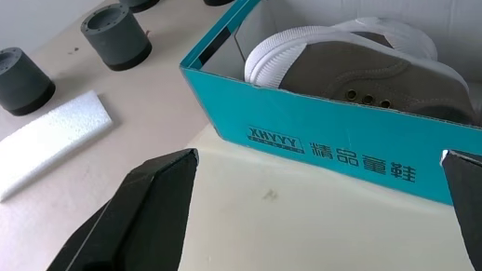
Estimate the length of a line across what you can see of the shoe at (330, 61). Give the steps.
Physical size: about 15.3 cm
Endpoints: (255, 48), (467, 87)
Size in the image = sqrt((467 - 255)^2 + (87 - 48)^2) = 216 px
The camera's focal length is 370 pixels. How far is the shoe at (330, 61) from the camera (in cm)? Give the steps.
Distance = focal length * physical size / size in the image = 370 * 15.3 / 216 = 26.2 cm
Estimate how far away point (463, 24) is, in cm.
29.3
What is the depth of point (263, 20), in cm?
35.0
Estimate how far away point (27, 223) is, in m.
0.352
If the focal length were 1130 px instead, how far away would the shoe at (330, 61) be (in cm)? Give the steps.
Distance = focal length * physical size / size in the image = 1130 * 15.3 / 216 = 80.0 cm
